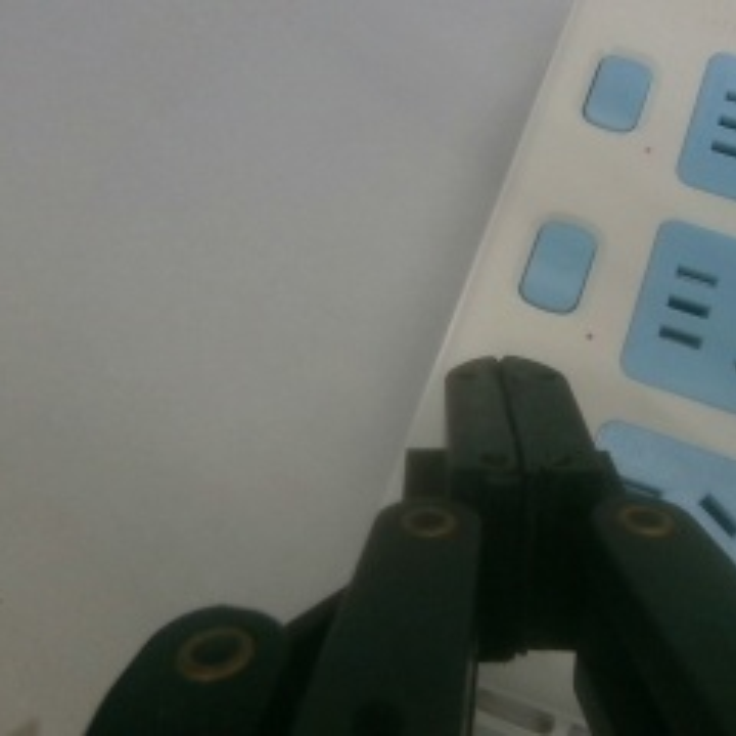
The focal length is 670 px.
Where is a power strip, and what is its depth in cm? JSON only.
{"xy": [670, 262], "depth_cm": 12.7}
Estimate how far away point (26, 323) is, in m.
0.155
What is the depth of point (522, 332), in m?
0.123
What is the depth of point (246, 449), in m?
0.146
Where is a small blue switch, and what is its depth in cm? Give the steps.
Position in the image: (562, 259)
Edge pixels: (533, 257), (588, 276)
Size in pixels = sqrt((588 - 533)**2 + (276 - 257)**2) = 58 px
Real size ~ 1.1 cm
Depth = focal length * real size / size in pixels = 670 * 1.1 / 58 = 12.7 cm
